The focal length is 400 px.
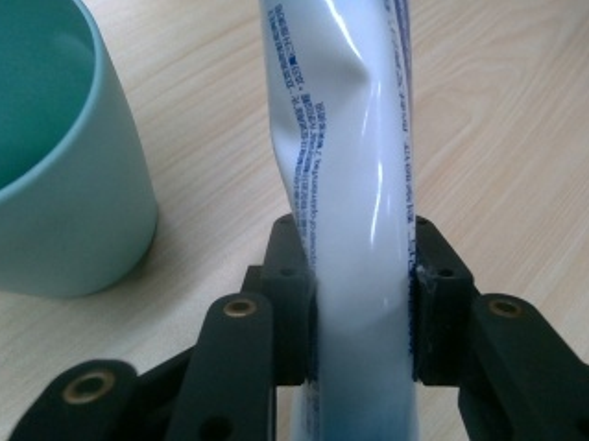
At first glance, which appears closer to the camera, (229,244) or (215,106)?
(229,244)

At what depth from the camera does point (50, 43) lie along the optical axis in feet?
0.450

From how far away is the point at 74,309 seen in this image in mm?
176

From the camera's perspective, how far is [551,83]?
0.257 m

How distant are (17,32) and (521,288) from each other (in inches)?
9.42

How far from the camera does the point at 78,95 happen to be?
0.161m

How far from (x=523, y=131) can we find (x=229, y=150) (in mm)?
178

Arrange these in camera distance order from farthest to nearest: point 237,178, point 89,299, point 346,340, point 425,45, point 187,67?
point 425,45
point 187,67
point 237,178
point 89,299
point 346,340

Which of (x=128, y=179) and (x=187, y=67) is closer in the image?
(x=128, y=179)

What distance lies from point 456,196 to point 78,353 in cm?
19.8

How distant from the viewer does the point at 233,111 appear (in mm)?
222

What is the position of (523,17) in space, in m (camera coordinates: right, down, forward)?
(0.164, -0.145, 0.277)

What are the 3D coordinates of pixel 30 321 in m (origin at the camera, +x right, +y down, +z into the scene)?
(-0.111, 0.043, 0.173)

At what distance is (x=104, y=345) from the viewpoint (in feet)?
0.564

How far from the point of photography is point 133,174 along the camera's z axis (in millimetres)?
136

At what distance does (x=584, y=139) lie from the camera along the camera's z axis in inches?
9.57

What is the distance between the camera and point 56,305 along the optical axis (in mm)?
176

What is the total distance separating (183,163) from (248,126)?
40 mm

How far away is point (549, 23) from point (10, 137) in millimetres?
337

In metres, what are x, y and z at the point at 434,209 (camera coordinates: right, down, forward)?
(0.076, -0.006, 0.213)

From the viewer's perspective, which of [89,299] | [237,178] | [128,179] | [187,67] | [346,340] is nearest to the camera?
[346,340]

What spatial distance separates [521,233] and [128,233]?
197 mm

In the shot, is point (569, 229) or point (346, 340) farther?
point (569, 229)
